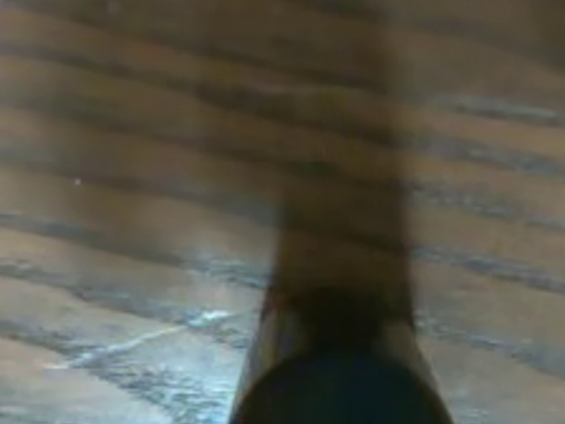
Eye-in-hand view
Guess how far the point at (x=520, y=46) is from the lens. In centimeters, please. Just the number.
15.7
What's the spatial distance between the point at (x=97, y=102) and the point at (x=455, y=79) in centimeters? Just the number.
6.9
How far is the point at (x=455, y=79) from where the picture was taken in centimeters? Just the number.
15.9
